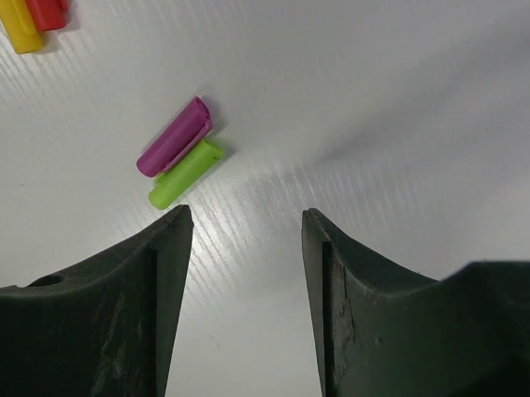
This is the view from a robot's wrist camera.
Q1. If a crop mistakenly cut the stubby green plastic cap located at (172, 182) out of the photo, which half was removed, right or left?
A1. left

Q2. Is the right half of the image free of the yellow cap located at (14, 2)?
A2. yes

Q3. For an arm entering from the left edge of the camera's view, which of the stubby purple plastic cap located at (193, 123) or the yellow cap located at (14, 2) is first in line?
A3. the yellow cap

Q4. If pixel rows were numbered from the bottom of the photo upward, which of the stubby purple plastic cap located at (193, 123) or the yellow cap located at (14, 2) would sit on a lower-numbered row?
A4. the stubby purple plastic cap

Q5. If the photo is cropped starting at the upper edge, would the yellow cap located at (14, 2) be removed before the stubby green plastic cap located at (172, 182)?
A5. yes

